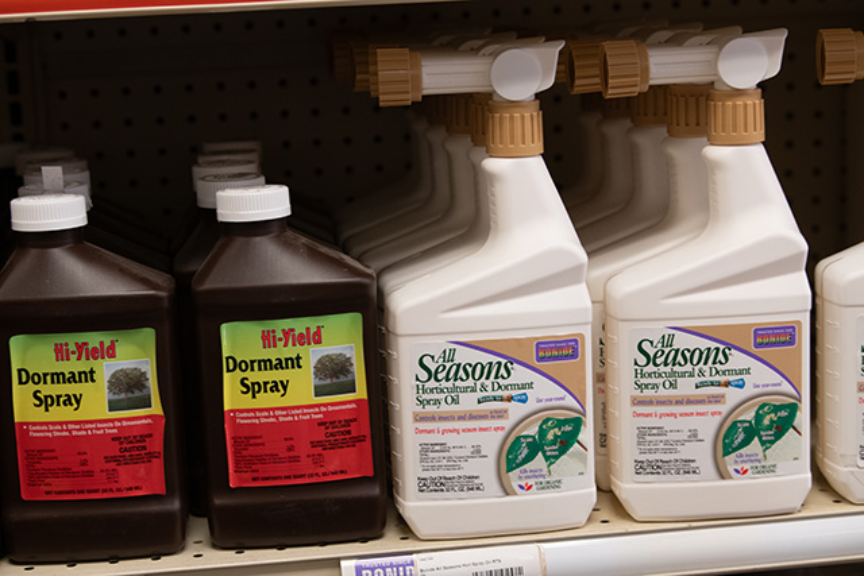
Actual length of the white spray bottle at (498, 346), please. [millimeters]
around 282 millimeters
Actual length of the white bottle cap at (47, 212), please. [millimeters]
around 41 millimeters
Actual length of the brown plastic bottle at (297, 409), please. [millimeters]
around 205 millimeters
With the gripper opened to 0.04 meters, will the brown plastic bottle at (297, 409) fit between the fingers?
no
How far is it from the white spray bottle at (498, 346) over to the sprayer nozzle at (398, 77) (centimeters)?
around 16.5 centimeters
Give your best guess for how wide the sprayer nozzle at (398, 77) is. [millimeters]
around 33 millimeters
